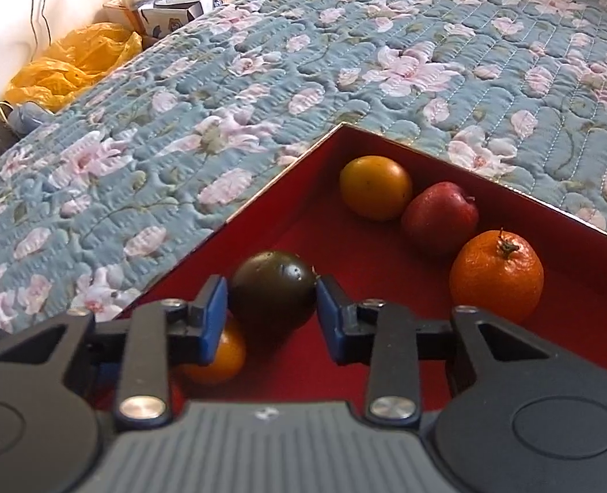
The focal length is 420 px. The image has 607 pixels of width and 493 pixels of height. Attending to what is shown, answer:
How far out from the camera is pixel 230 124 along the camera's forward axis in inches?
11.19

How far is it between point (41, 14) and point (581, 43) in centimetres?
128.5

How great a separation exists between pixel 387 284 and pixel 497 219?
6.0cm

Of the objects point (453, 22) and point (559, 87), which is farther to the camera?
point (453, 22)

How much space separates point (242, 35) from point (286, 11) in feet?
0.191

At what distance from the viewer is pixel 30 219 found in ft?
0.840

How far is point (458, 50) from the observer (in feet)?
0.973

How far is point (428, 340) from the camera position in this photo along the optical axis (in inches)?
3.65

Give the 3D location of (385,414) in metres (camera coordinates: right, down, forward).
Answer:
(0.013, 0.026, 0.062)

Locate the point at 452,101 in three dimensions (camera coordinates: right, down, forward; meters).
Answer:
(0.102, -0.094, 0.264)

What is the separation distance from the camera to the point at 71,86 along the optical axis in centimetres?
91.3

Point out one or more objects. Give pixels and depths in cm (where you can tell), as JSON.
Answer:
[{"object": "dark fruit", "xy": [274, 296], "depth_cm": 13.0}, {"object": "orange-yellow fruit", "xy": [219, 356]}]

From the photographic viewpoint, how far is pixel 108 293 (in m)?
0.216

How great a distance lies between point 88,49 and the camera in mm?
971

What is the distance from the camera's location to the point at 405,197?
0.657ft

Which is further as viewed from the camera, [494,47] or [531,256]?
[494,47]

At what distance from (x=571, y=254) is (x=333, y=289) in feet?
0.379
